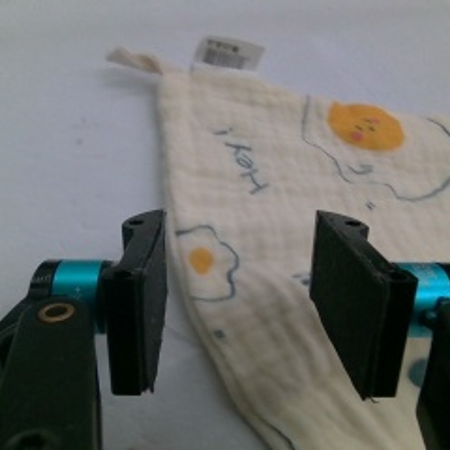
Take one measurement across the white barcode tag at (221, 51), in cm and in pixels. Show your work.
Real size ≈ 3.3 cm
Opposite edges: (198, 48), (259, 57)
Size in the image = √((259 − 198)² + (57 − 48)²) = 62 px
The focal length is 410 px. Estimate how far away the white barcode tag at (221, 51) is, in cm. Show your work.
Depth = focal length × real size / size in the image = 410 × 3.3 / 62 = 21.8 cm
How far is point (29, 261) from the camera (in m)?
0.13
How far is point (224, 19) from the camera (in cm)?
23.0
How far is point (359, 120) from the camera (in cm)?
19.9
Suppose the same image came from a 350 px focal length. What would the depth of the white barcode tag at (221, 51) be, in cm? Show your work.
Depth = focal length × real size / size in the image = 350 × 3.3 / 62 = 18.6 cm
